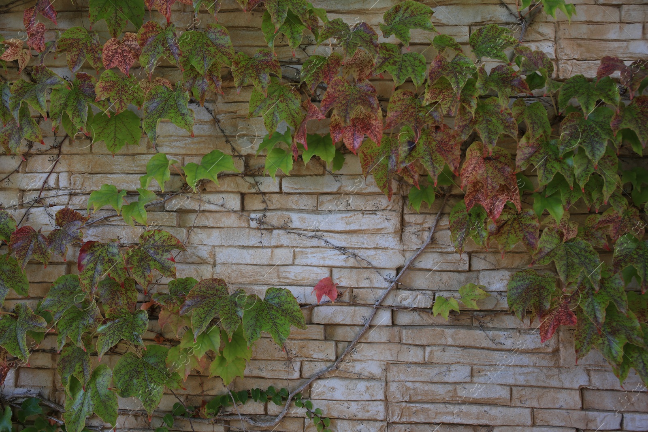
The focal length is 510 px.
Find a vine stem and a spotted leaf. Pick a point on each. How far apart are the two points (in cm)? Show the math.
Vine stem: pixel (358, 335), depth ≈ 100.9 cm
Spotted leaf: pixel (80, 48), depth ≈ 97.3 cm
Gap in the image plane ≈ 76.7 cm
Depth gap = 100.9 - 97.3 = 3.6 cm
Distance = sqrt(gap in the image plane^2 + depth gap^2) = sqrt(76.7^2 + 3.6^2) = 76.8 cm
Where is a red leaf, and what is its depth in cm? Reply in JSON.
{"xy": [489, 179], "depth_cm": 92.4}
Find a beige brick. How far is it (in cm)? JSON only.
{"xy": [477, 339], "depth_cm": 100.1}
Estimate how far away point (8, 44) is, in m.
0.987
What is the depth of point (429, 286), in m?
1.014
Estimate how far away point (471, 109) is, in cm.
90.2
